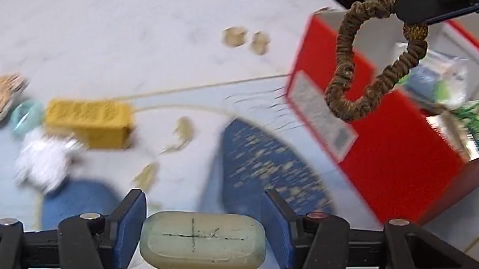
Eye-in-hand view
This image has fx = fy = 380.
Width of the soap bar seen at [100, 123] please. Report lengths in cm.
=> About 4.1 cm
Estimate the distance from the camera to the box seen at [401, 167]. Report lengths in cm.
=> About 27.8 cm
